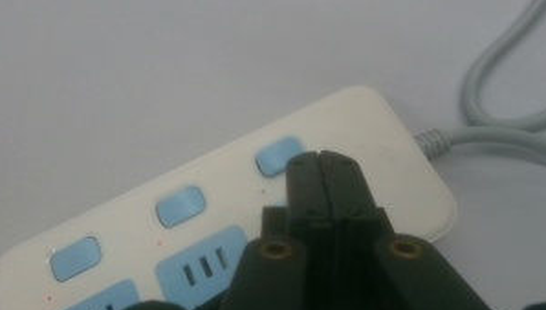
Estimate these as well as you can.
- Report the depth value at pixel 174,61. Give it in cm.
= 21.6
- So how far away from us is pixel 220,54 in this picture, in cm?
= 21.6
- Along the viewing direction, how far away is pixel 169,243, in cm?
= 14.8
